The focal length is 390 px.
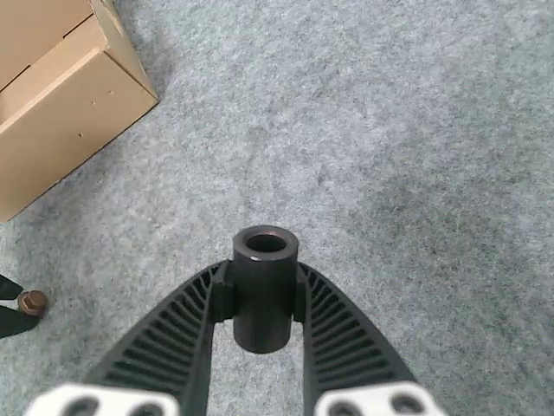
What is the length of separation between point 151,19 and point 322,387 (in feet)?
1.328

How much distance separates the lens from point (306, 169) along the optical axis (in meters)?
0.261

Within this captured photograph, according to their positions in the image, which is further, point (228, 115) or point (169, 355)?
point (228, 115)

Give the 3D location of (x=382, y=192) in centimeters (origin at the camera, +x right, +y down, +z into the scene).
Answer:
(5.9, -0.9, 23.6)

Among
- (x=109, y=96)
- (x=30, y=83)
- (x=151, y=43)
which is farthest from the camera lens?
(x=30, y=83)

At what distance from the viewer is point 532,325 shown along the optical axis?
18.6 cm

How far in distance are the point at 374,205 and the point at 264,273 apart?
138 millimetres

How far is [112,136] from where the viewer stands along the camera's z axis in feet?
1.109

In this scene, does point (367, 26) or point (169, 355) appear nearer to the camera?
point (169, 355)

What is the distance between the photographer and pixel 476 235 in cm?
20.9

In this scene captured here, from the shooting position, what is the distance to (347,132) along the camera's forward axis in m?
0.260

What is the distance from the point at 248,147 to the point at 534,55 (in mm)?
189

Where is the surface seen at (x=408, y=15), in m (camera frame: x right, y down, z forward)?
(0.086, -0.136, 0.276)

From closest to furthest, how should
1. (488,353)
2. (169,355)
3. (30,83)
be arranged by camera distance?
(169,355), (488,353), (30,83)

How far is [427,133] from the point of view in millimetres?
239

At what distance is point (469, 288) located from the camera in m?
0.202

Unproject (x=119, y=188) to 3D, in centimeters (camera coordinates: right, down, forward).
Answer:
(-13.5, -1.6, 31.9)

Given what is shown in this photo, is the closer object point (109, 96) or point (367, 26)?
point (367, 26)

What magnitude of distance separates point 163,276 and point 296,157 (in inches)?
4.87

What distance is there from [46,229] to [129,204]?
0.283 ft

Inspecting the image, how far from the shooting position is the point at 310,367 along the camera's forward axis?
0.285ft

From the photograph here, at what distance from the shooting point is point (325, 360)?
0.291ft
